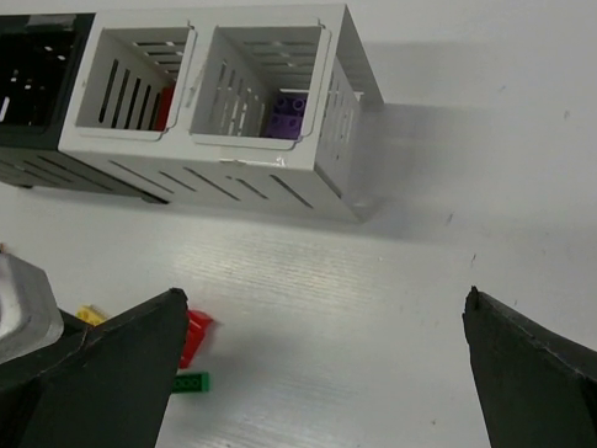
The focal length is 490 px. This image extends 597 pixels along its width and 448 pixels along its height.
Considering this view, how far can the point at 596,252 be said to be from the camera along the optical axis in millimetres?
327

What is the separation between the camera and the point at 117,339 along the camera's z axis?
0.353ft

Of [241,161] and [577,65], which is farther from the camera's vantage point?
[577,65]

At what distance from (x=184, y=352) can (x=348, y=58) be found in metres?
0.269

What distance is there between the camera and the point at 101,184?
43.9 cm

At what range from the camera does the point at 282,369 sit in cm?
38.5

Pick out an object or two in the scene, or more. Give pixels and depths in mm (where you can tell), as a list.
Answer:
- red lego [166, 102]
- purple lego [288, 115]: 388 mm
- containers [257, 176]: 311 mm

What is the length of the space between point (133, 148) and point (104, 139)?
26 mm

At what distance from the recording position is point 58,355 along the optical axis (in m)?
0.098

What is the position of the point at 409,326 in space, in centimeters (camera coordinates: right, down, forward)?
(8.4, 7.8, 35.9)

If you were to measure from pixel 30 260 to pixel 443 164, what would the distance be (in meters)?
0.411

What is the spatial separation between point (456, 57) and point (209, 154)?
0.233 m

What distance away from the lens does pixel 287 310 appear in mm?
396

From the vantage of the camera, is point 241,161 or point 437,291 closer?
point 241,161

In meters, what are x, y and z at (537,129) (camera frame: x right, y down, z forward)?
(0.186, -0.073, 0.363)

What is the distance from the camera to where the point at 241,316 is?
40.9cm

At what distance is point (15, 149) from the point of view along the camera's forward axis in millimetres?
367

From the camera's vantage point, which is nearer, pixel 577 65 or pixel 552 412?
pixel 552 412
